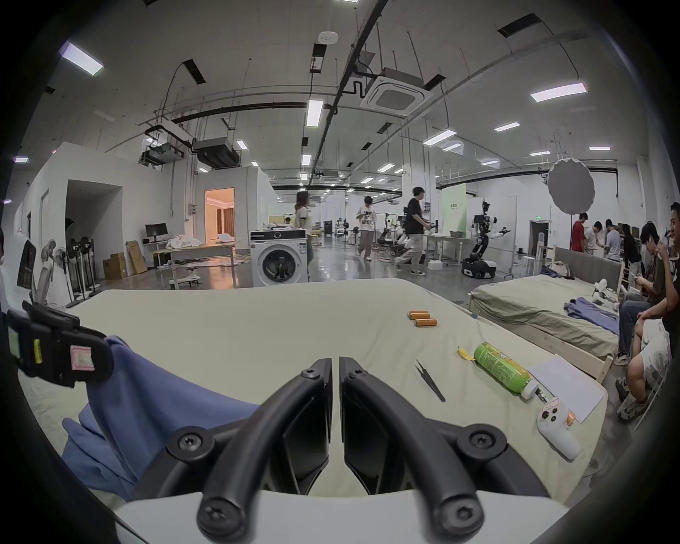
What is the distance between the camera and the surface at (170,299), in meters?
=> approximately 0.739 m
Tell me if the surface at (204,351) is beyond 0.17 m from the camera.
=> yes
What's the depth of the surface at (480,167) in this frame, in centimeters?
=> approximately 785.0 cm
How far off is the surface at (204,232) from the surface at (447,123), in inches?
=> approximately 387.6 in
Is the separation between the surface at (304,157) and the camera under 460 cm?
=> no
